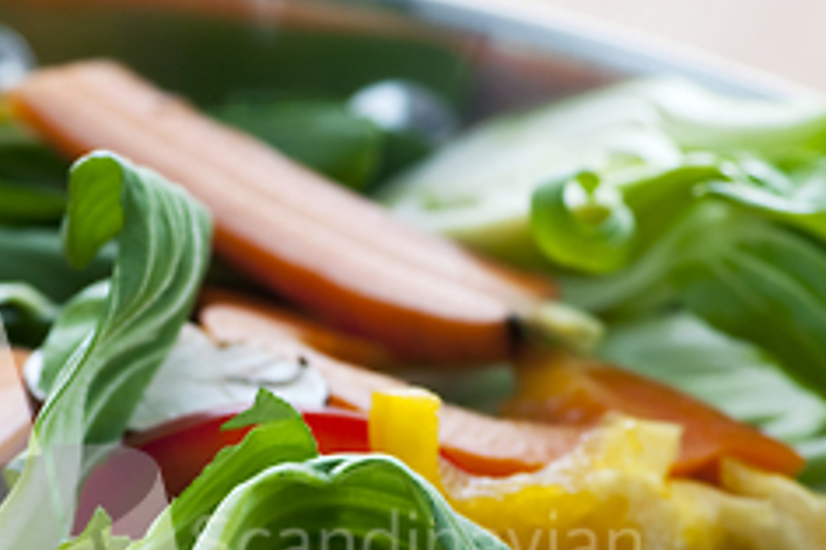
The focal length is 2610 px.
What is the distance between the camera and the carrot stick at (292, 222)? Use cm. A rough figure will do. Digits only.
52

